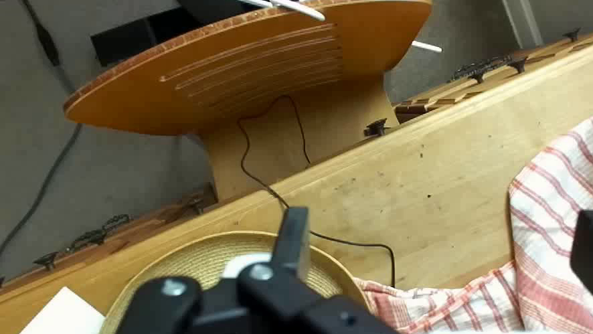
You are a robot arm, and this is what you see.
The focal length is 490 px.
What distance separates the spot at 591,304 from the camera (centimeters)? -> The depth is 54 centimeters.
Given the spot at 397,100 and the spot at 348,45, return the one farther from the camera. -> I'd go with the spot at 397,100.
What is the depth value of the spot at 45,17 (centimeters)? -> It's about 129 centimeters away.
